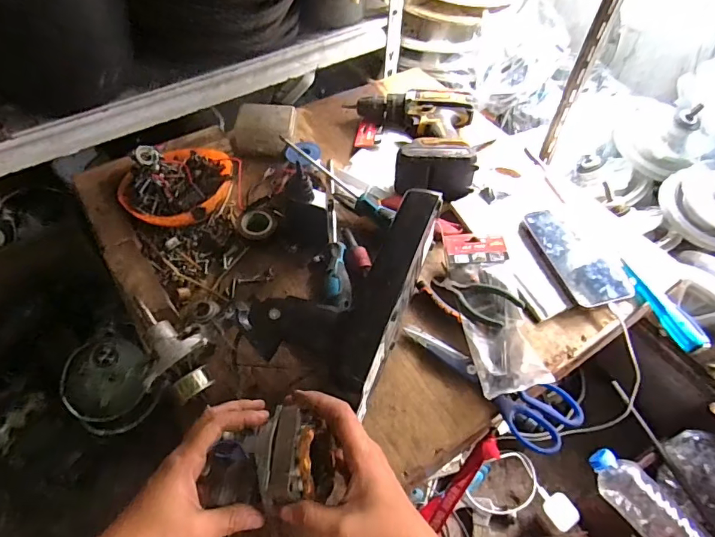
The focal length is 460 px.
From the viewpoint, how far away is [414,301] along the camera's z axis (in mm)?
589

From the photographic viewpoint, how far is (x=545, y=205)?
675 mm

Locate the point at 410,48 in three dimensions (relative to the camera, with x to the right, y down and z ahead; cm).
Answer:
(11.0, -45.6, 94.5)

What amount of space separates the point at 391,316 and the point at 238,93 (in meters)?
0.51

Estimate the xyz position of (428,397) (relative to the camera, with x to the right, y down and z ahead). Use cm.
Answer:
(8.0, 14.5, 51.4)

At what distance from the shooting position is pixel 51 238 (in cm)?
74.4

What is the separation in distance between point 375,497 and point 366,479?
0.046 ft

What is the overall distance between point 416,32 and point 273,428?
0.89 m

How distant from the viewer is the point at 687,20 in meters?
0.95

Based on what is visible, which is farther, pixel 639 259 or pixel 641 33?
pixel 641 33

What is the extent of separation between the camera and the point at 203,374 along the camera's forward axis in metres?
0.48

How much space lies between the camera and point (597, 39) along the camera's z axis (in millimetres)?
599

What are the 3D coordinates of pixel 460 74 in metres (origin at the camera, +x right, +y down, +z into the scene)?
(0.212, -0.401, 0.941)

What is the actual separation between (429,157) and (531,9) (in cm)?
57.8

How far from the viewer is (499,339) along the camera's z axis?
524mm

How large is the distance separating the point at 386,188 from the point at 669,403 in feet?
1.92

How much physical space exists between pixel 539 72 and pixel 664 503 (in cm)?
76.6

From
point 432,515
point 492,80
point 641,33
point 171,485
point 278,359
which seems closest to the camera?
point 171,485

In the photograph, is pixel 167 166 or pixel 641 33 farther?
pixel 641 33

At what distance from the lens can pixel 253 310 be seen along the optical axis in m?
0.51

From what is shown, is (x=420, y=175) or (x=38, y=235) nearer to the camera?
(x=420, y=175)

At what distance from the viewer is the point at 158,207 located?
23.98 inches

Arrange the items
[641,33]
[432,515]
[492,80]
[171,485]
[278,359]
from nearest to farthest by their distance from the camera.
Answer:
1. [171,485]
2. [278,359]
3. [432,515]
4. [492,80]
5. [641,33]
